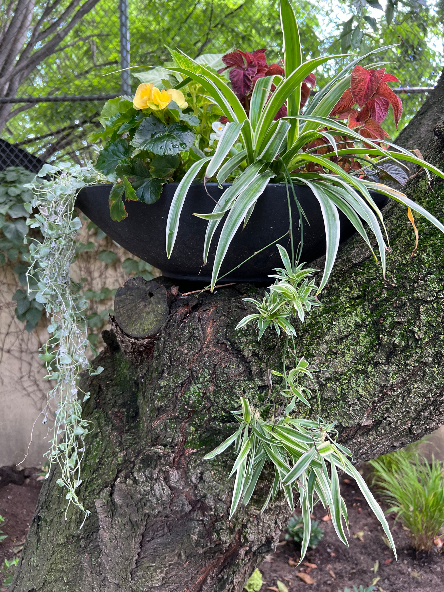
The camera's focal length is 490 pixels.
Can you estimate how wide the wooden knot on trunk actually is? Best guess: 0.090 m.
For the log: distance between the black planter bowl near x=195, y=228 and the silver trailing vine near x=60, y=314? About 0.362 m apart.
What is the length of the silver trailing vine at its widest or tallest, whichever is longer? Maybe 0.634 m.
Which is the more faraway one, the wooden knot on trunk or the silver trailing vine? The silver trailing vine, I'd say.
